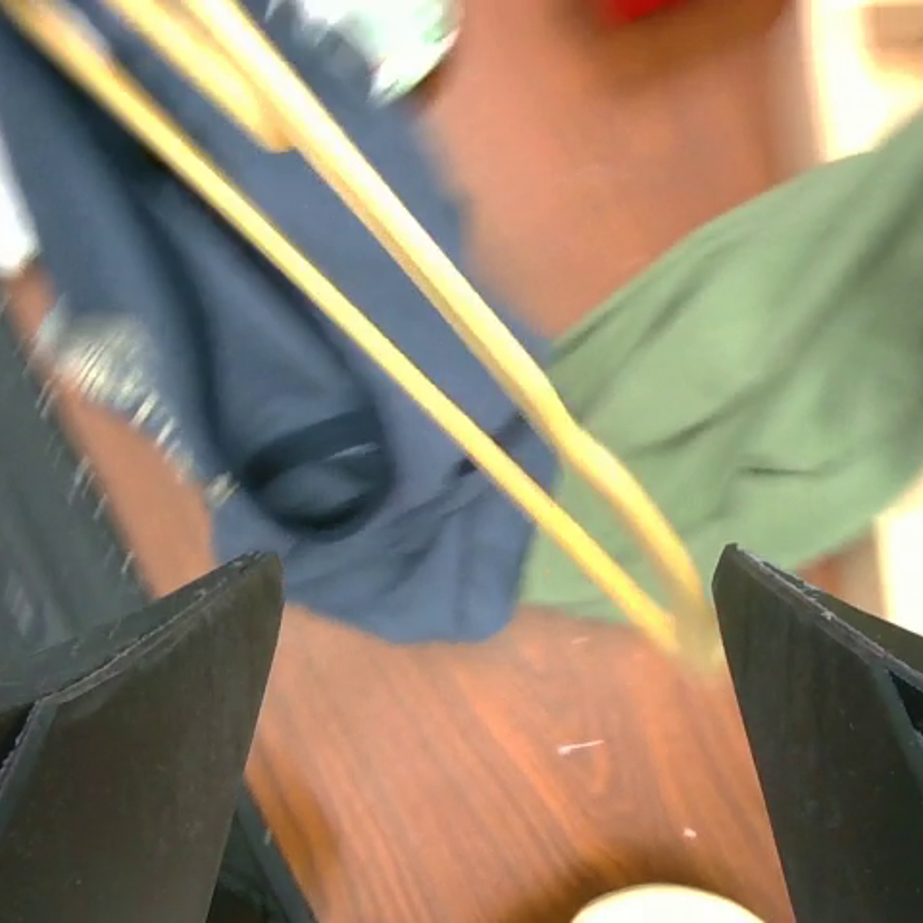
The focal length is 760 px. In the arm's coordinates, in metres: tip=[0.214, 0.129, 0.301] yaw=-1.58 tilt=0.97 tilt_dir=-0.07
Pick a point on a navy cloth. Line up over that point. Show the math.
Navy cloth: at (397, 539)
Spot straight below the gripper: (460, 551)
Gap right in the picture ~ -0.032 m
Gap up in the picture ~ 0.006 m
Picture right, in the arm's axes = (cos(yaw), sin(yaw)) = (cos(-1.58), sin(-1.58)) = (-0.009, -1.000)
Picture up, in the arm's axes = (-sin(yaw), cos(yaw)) = (1.000, -0.009)
Move = gap right * picture right + gap up * picture up = -0.032 * (-0.009, -1.000) + 0.006 * (1.000, -0.009) = (0.006, 0.032) m
Goal = tip + move = (0.214, 0.129) + (0.006, 0.032) = (0.220, 0.161) m
Length of the move = sqrt(0.006**2 + 0.032**2) = 0.033 m
Lined up already (within 0.02 m)? 0.033 >= 0.02, so no
